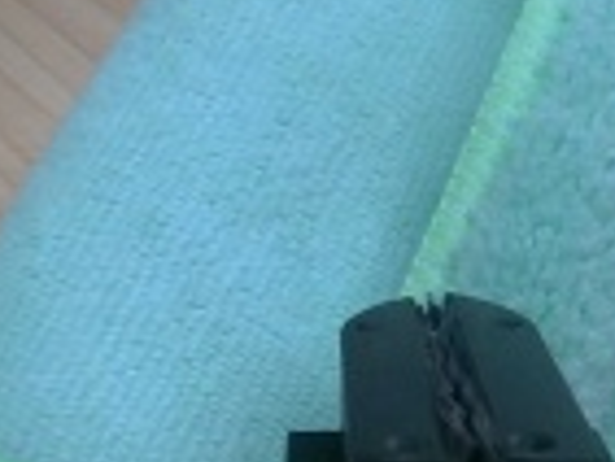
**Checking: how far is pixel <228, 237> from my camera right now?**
15.4 cm

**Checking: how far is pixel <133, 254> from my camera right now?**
15.2 cm

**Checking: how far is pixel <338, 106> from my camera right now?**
16.8 cm

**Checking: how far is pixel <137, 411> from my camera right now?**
12.8 cm

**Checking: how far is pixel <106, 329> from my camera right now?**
14.4 cm

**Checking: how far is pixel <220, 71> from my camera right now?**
17.1 cm

